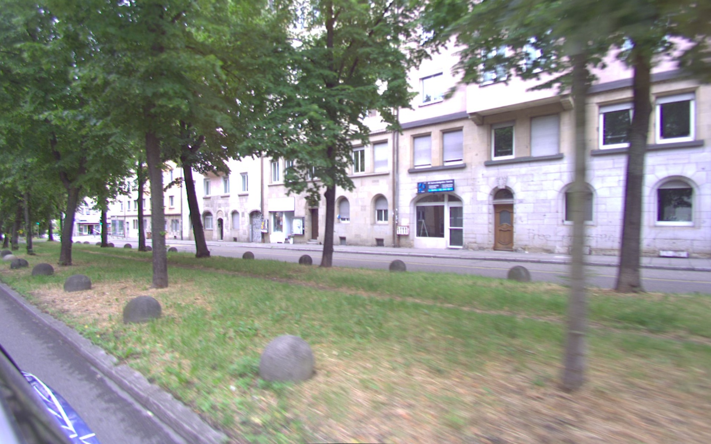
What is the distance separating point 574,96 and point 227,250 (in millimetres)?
26109

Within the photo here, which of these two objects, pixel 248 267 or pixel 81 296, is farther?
pixel 248 267

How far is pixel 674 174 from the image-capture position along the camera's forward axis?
44.2ft

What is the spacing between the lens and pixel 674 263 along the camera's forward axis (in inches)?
459

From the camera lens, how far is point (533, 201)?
1659cm

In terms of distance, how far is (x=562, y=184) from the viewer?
1583 centimetres

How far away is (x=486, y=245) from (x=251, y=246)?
1768 centimetres

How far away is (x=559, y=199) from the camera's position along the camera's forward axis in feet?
52.4

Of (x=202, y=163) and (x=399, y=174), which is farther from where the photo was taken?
(x=399, y=174)

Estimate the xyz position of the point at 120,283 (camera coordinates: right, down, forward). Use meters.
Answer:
(-5.55, 1.46, 8.93)

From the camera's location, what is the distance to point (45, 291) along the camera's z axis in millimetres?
8299

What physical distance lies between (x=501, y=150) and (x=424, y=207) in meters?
5.33

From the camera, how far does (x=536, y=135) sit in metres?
16.7

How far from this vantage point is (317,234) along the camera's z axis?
87.2ft

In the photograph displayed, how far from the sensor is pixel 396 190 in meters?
21.3

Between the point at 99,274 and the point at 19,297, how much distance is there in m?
2.64

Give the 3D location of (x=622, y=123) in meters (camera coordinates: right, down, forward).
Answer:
(13.40, -4.67, 18.14)

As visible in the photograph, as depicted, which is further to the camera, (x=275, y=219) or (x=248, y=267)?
(x=275, y=219)

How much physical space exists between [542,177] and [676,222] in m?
4.86

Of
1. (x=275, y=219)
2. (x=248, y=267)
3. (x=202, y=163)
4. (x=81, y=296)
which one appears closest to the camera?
(x=81, y=296)

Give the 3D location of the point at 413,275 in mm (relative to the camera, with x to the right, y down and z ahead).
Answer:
(1499, 1265, 8780)

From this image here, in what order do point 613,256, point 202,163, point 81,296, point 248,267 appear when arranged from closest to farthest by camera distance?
1. point 81,296
2. point 248,267
3. point 613,256
4. point 202,163

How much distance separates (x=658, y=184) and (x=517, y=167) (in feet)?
16.8
